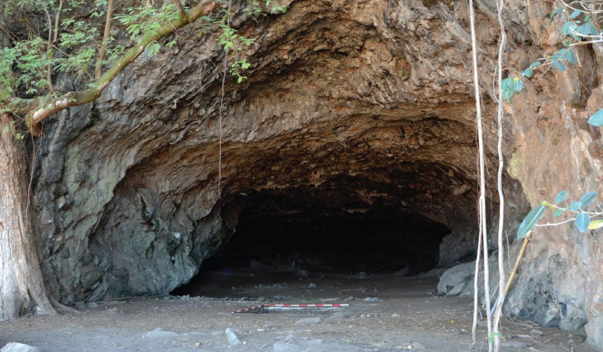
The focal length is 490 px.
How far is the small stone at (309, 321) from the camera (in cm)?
586.3
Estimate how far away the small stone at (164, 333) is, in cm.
515.6
